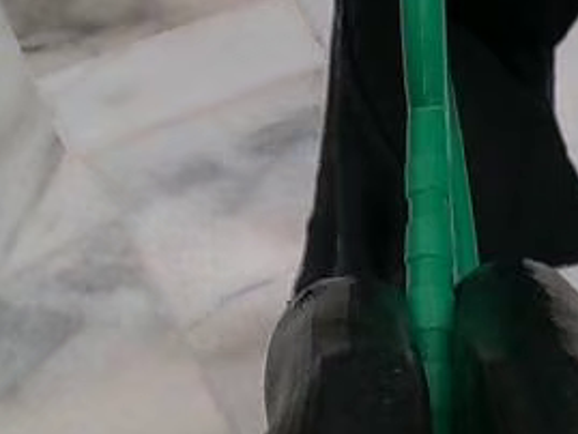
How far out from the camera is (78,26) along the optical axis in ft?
3.517

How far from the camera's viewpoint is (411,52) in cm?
12.0

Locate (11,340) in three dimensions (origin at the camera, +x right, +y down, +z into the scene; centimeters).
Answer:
(-28.4, 12.9, 92.8)

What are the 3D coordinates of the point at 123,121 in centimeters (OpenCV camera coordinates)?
(-18.2, -10.5, 100.8)

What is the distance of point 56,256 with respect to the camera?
3.137ft

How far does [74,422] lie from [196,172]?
0.944ft

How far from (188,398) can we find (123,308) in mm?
121

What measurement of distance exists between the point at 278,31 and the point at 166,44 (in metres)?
0.131

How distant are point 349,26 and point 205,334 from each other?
2.475 ft

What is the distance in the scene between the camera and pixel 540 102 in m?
0.234

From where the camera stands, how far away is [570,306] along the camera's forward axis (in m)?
0.083

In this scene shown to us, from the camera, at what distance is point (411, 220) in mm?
103

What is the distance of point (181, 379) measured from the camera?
34.48 inches

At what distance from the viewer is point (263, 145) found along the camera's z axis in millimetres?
961

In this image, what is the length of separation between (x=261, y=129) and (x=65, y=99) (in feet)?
0.775

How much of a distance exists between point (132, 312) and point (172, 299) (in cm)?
4.4

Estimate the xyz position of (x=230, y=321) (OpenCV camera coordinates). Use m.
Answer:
(-0.057, 0.106, 0.889)

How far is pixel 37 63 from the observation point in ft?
3.484
